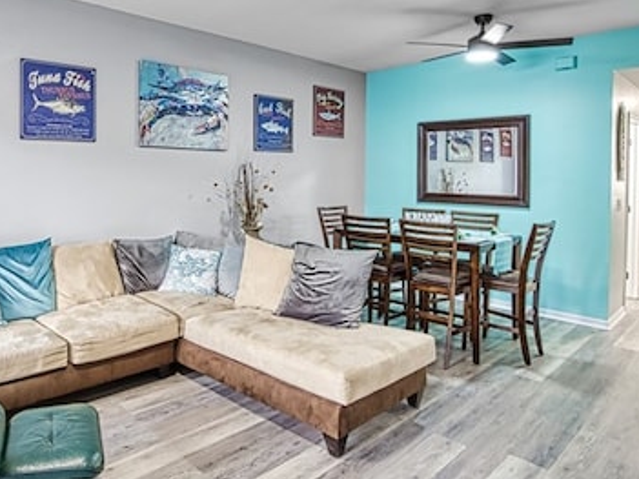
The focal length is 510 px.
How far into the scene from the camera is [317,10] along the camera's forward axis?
13.5 ft

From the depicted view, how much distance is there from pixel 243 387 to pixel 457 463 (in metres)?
1.19

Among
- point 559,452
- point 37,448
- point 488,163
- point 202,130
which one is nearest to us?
point 37,448

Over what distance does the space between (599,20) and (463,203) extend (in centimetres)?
215

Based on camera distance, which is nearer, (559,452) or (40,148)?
(559,452)

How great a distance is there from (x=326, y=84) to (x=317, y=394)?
14.2ft

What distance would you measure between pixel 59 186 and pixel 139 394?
172 cm

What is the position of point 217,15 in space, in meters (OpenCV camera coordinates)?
(-0.88, -1.93, 4.15)

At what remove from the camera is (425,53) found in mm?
5678

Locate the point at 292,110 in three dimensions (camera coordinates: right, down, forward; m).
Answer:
(-0.33, -1.47, 5.67)

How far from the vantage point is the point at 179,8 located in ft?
12.8

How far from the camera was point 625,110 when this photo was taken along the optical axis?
5441mm

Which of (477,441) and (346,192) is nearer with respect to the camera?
(477,441)

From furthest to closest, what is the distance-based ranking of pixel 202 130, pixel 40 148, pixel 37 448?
pixel 202 130, pixel 40 148, pixel 37 448

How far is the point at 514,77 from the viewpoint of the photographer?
5.46 metres

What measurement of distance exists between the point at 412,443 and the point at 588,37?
164 inches

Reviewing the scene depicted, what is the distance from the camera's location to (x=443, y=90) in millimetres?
5980

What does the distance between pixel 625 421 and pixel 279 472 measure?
2109mm

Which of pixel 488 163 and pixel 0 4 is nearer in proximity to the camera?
pixel 0 4

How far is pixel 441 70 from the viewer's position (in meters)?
5.96

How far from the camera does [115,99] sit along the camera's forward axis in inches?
157

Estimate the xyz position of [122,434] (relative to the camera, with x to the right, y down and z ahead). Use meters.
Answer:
(-1.09, 1.06, 2.75)

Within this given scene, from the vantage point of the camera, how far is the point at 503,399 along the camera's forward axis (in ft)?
11.6
